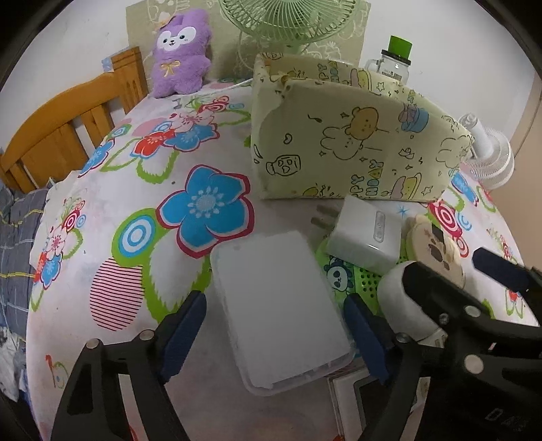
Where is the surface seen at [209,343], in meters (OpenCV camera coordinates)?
(-0.038, 0.063, 0.108)

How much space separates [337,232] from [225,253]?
0.211ft

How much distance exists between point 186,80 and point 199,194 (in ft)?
1.087

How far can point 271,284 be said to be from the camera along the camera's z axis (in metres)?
0.101

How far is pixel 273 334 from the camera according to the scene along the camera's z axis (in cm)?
8.8

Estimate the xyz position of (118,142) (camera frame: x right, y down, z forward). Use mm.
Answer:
(-238, -145, 228)

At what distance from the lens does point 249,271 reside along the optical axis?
0.342ft

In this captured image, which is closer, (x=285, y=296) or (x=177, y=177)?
(x=285, y=296)

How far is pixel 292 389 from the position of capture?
0.096m

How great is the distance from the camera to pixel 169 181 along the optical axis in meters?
0.180

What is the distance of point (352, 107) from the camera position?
95 millimetres

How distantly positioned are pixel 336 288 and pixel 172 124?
29.7 cm

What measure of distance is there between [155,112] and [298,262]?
1.204ft

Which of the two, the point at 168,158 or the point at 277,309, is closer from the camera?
the point at 277,309

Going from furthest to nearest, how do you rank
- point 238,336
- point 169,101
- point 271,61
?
point 169,101 → point 271,61 → point 238,336

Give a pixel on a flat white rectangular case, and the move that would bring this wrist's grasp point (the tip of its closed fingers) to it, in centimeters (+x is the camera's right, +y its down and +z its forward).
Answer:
(278,305), offset (0.2, -0.3, -3.5)

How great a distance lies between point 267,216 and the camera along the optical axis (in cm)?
16.0

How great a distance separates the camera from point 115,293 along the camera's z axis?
117 millimetres
